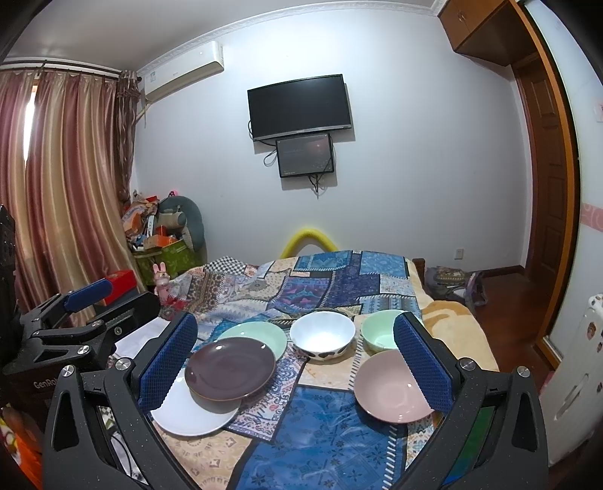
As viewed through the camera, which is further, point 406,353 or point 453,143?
point 453,143

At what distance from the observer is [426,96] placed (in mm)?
1292

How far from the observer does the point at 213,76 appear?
1.53 metres

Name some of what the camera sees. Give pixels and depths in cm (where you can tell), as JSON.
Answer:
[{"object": "green bowl", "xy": [379, 336], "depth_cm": 50.7}, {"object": "white bowl", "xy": [322, 336], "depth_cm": 53.3}, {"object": "pale green plate", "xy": [256, 336]}, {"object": "pink bowl", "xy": [392, 390], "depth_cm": 34.2}, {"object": "white plate", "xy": [192, 413], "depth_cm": 33.5}, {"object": "dark brown plate", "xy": [231, 368], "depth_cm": 44.3}]

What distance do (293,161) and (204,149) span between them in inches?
31.86

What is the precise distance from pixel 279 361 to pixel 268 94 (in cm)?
173.0

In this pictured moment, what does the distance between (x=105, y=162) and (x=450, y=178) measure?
2899 mm

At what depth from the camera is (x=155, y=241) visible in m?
1.52

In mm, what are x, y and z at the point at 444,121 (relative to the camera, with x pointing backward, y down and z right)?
(-1331, -1002, 1159)

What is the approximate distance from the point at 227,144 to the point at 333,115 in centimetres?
86.4

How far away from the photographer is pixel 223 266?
1238 mm

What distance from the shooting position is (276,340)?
1.814 ft

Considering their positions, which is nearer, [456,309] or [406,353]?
[406,353]

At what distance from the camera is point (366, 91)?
1.39 m

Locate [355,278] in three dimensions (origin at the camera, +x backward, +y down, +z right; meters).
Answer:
(-0.873, 0.105, 0.235)

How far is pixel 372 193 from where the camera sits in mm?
1629

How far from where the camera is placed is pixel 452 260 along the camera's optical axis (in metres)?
1.66

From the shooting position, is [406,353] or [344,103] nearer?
[406,353]
